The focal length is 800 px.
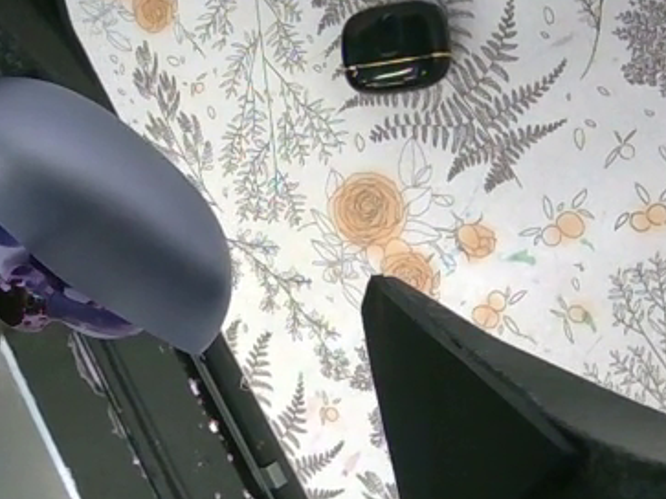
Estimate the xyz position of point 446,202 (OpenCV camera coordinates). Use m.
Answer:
(0.055, -0.024, 0.421)

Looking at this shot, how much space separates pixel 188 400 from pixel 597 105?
0.917 ft

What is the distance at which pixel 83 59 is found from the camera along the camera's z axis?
15.1 cm

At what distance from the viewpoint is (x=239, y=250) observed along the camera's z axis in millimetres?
461

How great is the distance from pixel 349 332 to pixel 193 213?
32.5cm

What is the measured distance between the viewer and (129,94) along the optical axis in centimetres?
47.0

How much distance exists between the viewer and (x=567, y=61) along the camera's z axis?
0.393m

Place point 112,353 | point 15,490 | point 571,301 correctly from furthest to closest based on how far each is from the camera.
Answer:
point 15,490 > point 112,353 > point 571,301

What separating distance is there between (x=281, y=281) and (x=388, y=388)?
315 mm

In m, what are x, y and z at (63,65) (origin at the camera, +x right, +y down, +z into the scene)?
(-0.051, -0.035, 0.142)

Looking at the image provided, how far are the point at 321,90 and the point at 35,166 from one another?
33.4 centimetres

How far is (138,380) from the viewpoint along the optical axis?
0.494m

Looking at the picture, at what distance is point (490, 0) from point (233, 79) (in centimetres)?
14.3

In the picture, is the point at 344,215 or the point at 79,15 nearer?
the point at 344,215

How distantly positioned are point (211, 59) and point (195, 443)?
0.760ft

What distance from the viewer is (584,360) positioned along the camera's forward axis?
411 mm

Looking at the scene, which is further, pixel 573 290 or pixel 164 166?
pixel 573 290

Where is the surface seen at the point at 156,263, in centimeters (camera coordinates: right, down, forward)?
(-2.8, 0.2, 12.2)

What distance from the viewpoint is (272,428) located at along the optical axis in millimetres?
468

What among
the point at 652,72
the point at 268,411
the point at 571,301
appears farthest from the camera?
the point at 268,411

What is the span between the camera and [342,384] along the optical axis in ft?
1.483

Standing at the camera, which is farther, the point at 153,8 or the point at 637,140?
the point at 153,8

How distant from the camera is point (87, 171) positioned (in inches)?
4.42
